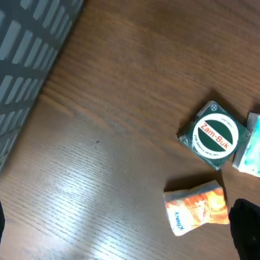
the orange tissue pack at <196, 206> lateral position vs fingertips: 0.101 m to the right
